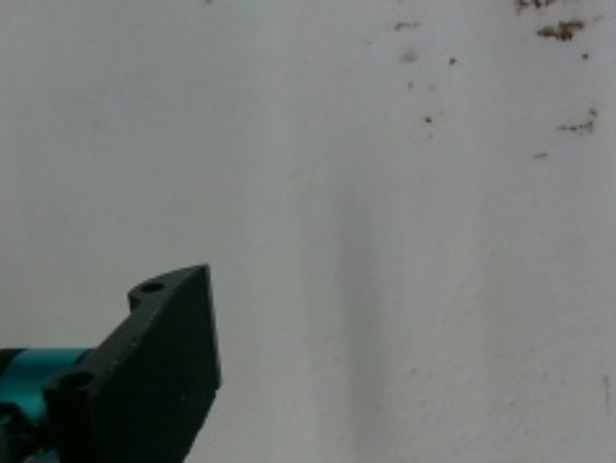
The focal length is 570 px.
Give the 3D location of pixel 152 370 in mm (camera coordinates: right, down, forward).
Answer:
(-21, 19, 80)

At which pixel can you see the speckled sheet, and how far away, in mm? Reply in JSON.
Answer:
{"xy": [411, 144], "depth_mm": 194}

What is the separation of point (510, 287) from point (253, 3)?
13.1 centimetres

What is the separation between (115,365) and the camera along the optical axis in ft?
0.235

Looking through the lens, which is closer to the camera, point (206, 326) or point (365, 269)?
point (206, 326)

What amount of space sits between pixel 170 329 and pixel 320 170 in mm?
118

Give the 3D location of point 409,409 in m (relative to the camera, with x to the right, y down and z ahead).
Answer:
(0.036, 0.064, 0.196)

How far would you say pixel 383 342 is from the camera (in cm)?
19.6

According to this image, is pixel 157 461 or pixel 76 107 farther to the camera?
pixel 76 107

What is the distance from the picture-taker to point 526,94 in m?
0.190

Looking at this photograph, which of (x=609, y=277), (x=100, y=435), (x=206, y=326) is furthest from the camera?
(x=609, y=277)

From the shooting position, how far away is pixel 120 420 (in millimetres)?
71

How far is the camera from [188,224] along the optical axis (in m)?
0.199

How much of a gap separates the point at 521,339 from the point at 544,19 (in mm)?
112

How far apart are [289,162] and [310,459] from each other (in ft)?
0.344

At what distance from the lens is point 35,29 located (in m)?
0.201

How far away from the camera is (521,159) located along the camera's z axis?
19.1 centimetres

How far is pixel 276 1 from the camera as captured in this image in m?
0.196
